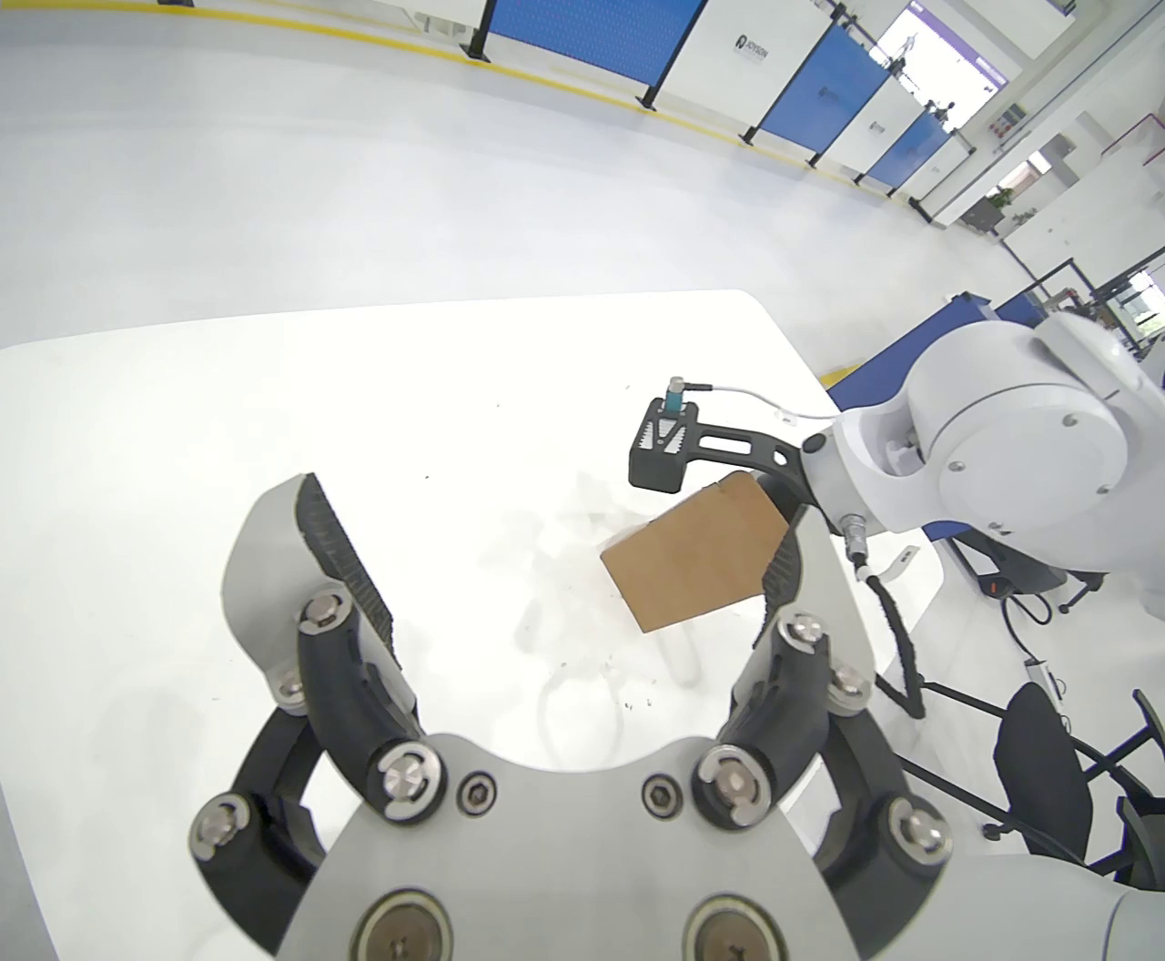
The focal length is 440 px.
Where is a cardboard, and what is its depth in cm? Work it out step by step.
Location: (702, 555)
Endpoints: (674, 507), (730, 603)
Size in pixels = sqrt((730 - 674)^2 + (603 - 507)^2) = 111 px
Real size: about 7.9 cm
Depth = focal length * real size / size in pixels = 440 * 7.9 / 111 = 31.3 cm
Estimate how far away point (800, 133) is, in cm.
399.7
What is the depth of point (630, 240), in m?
2.139
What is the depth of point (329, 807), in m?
0.245
